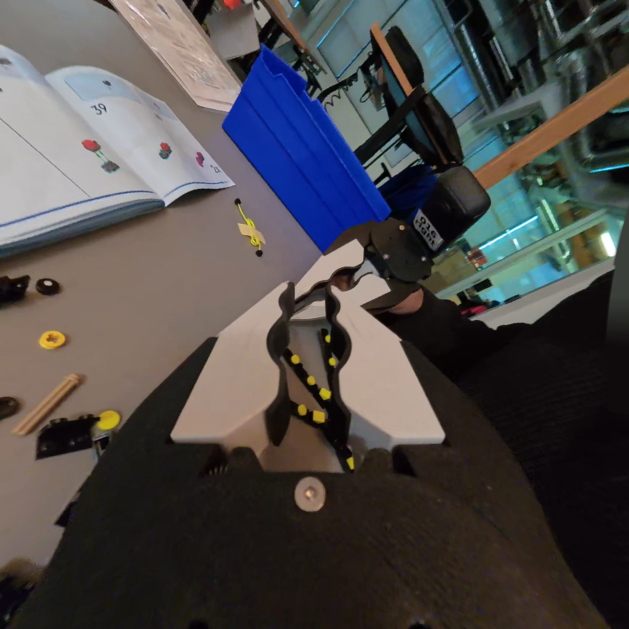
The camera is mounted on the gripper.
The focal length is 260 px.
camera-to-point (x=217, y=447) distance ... 6.2 cm
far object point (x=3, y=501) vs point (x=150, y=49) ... Point (x=150, y=49)
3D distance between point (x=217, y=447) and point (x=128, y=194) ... 17.2 cm
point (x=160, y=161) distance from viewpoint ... 20.9 cm
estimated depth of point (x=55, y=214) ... 12.8 cm
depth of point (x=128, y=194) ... 16.3 cm
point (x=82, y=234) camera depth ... 15.1 cm
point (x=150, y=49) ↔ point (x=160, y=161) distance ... 22.3 cm
